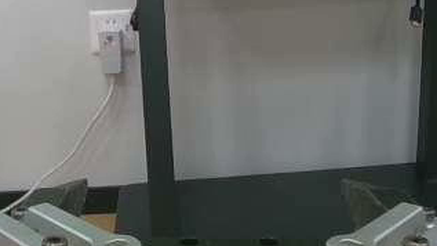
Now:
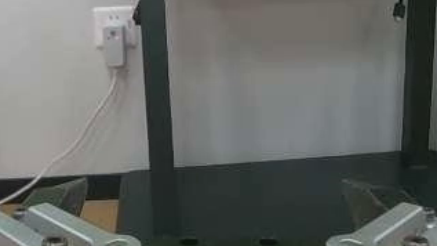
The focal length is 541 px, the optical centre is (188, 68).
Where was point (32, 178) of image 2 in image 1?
[25, 191]
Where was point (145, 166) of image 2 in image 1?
[143, 179]
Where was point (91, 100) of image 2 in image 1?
[87, 109]
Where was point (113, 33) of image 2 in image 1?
[110, 39]
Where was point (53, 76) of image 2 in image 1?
[46, 84]
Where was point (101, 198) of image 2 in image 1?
[98, 211]
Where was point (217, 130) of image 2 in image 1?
[220, 141]
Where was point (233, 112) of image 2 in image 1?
[237, 122]
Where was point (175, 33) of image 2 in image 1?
[176, 38]
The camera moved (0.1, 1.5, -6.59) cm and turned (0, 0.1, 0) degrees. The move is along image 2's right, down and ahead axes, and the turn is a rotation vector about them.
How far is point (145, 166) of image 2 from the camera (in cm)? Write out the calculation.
Same point in image 1: (143, 179)
Lens distortion: small
Corrected for the turn = (143, 179) rotated by (0, -0.1, 0) degrees = (142, 179)
Shift in y = 179 - 166 = 13 px
Pixels from centre = 179 - 68 = 111 px
Depth = (focal length * move down - pixels from centre * move ahead) / shift = (541 * 1.5 - 111 * (-6.59)) / 13 = (811.5 - (-731.49)) / 13 = 1542.99 / 13 = 118.7 cm
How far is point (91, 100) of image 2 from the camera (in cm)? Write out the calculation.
Same point in image 1: (87, 109)
Lens distortion: small
Corrected for the turn = (87, 109) rotated by (0, -0.1, 0) degrees = (86, 109)
Shift in y = 109 - 100 = 9 px, too small to triangulate
Depth by eye ≈ 115.9 cm
